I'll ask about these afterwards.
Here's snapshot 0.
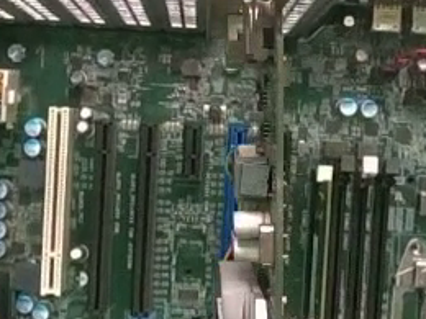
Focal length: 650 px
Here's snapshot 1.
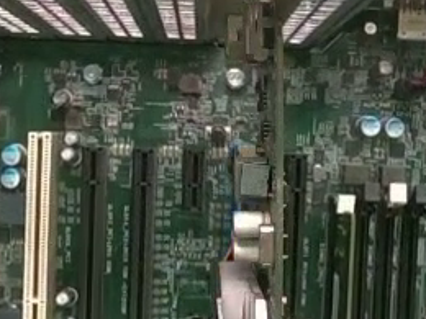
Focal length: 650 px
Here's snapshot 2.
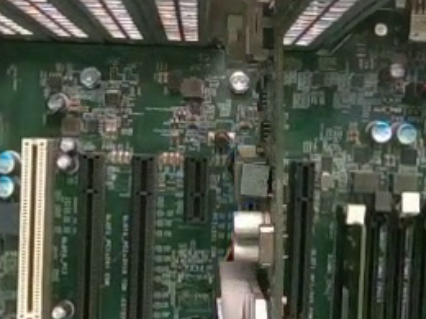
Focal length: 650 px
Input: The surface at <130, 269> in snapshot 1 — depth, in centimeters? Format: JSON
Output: {"value_cm": 26.4}
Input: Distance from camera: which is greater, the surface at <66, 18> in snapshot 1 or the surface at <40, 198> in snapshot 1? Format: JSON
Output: {"value": "surface at <40, 198> in snapshot 1"}
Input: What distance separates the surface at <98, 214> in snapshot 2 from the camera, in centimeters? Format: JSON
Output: {"value_cm": 25.1}
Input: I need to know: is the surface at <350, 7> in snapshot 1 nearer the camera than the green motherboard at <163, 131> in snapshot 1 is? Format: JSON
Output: {"value": true}
